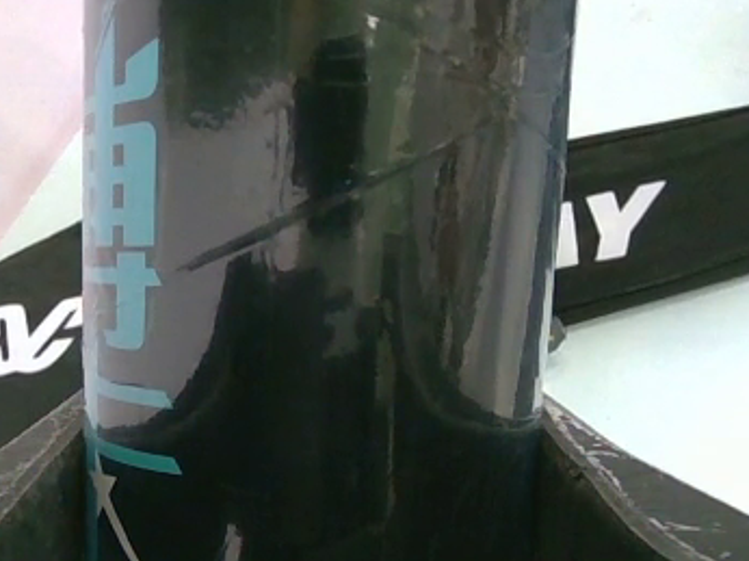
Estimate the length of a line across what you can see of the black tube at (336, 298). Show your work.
Actual size ≈ 6.1 cm
Edges: (85, 297), (548, 300)
Size in the image = sqrt((548 - 85)^2 + (300 - 297)^2) = 463 px
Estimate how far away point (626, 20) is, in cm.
59.0
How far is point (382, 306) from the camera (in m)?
0.097
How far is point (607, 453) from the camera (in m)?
0.112
